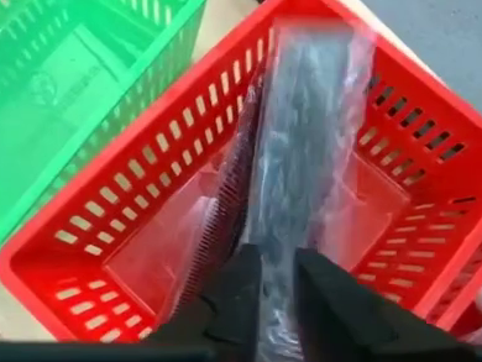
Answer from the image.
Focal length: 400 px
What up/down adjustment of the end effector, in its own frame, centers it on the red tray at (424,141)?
18 millimeters up
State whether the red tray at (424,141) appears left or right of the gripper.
Right
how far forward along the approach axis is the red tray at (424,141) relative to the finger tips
66 millimeters
